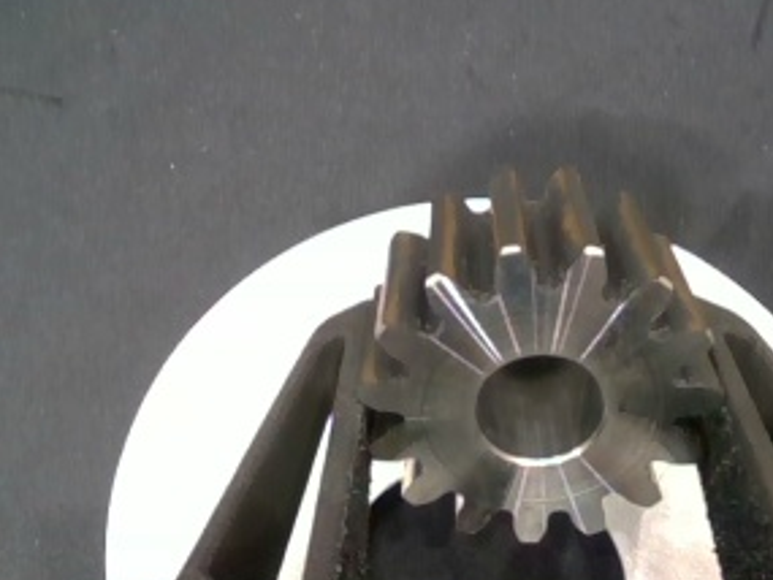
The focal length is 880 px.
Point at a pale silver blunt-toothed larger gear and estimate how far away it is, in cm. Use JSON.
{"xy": [535, 380], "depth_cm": 10.6}
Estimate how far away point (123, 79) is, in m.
0.156
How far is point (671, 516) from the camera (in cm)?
14.9
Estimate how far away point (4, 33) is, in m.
0.157
